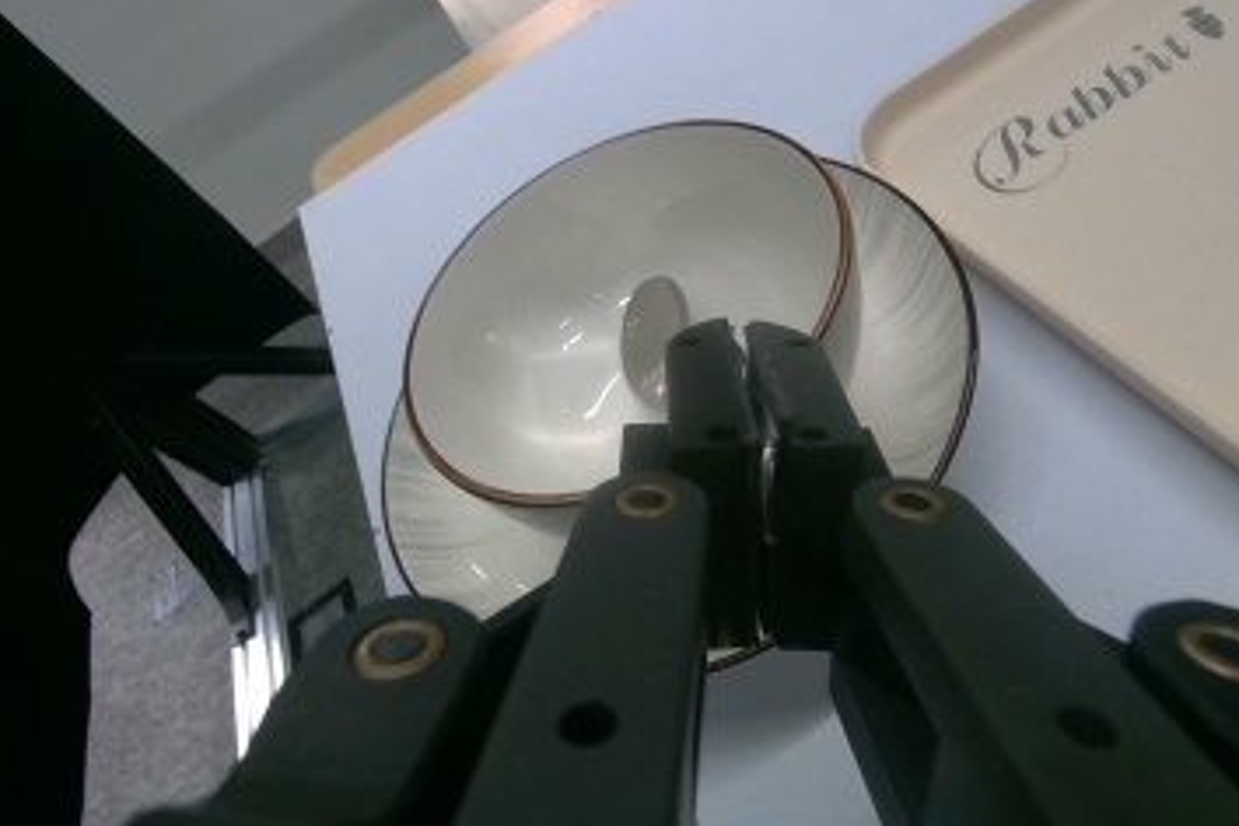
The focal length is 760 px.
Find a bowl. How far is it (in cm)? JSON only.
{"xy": [684, 225], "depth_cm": 22.1}
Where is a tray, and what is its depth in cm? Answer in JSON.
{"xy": [1156, 152], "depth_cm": 23.5}
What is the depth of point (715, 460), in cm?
8.8
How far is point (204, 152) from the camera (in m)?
1.534
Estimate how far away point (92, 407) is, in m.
1.138
